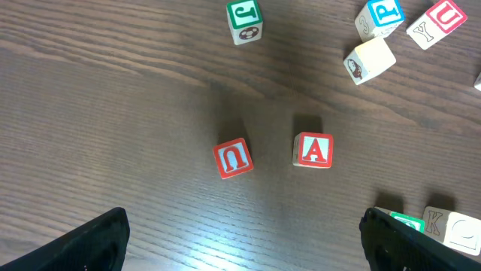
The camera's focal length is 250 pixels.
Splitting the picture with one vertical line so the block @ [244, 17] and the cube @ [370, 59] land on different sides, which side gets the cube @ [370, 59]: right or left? right
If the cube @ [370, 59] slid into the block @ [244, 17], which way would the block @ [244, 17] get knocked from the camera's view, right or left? left
